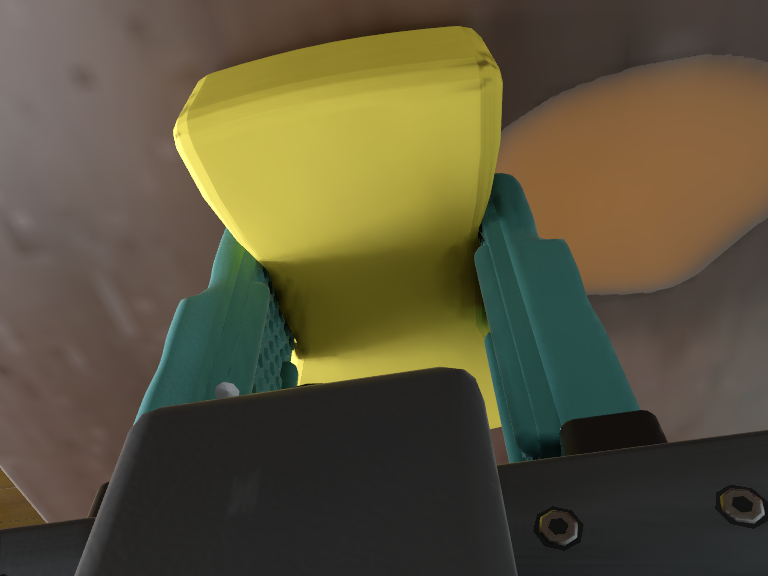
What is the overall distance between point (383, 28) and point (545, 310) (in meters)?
0.068

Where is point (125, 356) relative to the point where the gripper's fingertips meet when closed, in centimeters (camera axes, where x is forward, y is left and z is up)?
(2.8, 7.2, -3.0)

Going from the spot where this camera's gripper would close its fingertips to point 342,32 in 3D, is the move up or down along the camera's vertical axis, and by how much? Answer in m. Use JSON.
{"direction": "up", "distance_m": 0.042}

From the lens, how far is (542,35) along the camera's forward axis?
0.135m

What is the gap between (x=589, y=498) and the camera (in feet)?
0.223

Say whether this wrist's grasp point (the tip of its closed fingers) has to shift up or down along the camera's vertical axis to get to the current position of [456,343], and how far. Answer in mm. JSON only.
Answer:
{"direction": "down", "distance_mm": 23}

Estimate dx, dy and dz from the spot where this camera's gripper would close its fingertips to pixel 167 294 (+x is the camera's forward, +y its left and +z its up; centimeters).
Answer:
(1.5, 5.6, -1.2)

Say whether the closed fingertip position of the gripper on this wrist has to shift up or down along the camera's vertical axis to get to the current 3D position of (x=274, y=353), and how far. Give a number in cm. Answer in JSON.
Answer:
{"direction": "down", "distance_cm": 2.4}

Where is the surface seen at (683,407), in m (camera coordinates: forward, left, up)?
(0.203, -0.092, -0.037)

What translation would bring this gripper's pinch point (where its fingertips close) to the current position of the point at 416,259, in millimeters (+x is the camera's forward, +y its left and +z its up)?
(-25, -8, -5)

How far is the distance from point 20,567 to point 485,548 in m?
0.059

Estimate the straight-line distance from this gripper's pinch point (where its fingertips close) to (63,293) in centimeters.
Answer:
8.5

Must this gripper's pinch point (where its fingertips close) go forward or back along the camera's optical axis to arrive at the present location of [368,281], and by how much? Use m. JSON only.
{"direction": "back", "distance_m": 0.022}

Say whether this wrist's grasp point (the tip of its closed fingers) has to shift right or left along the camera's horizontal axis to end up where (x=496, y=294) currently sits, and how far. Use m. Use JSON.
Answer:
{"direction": "right", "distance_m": 0.021}

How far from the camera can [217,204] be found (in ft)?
0.413

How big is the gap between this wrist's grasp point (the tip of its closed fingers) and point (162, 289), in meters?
0.059

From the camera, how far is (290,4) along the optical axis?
130 millimetres

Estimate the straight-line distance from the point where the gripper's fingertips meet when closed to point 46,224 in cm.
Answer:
8.1

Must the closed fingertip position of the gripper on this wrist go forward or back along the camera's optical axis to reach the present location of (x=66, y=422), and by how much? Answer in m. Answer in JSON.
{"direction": "forward", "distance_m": 0.045}

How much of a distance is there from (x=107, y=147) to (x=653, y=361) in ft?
0.511
